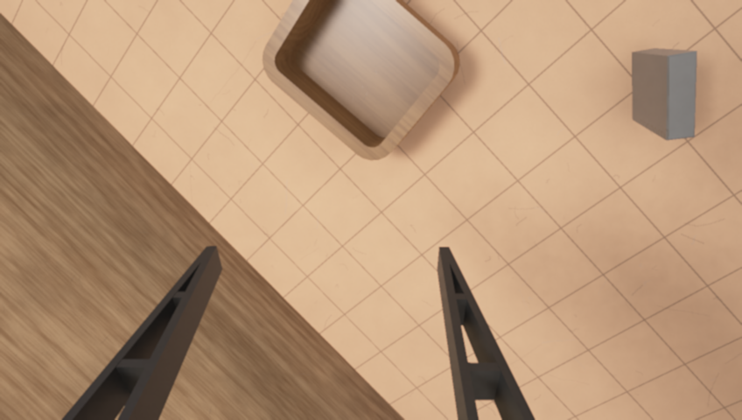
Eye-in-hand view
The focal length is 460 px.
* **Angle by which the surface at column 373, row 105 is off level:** 0°
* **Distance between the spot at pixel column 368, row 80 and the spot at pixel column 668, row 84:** 17.6 cm
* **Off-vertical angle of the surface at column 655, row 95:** 0°
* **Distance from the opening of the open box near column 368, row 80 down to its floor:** 3.4 cm
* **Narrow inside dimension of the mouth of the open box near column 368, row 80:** 7.0 cm
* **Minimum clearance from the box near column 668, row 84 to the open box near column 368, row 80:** 10.3 cm
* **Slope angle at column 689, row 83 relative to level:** 0°
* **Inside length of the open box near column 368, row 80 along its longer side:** 8.8 cm
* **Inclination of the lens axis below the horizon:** 65°
